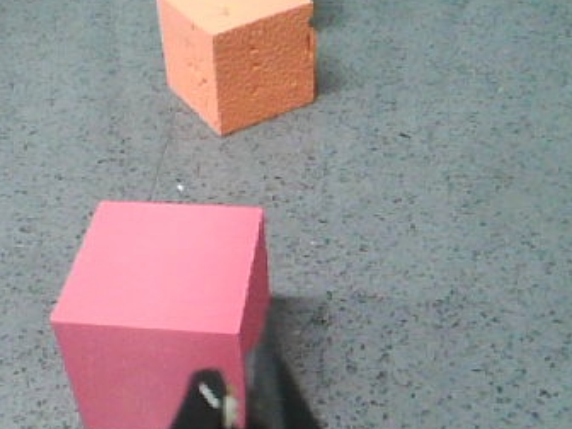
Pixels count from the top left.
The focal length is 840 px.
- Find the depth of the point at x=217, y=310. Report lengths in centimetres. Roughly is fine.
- about 27 cm
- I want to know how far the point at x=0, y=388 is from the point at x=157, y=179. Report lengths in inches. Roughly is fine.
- about 5 in
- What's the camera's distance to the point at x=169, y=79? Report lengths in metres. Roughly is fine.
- about 0.48 m
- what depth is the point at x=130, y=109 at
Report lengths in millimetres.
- about 464 mm
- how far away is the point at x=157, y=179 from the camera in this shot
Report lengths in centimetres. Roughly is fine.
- about 42 cm
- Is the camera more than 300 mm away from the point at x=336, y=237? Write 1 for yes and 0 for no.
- 1
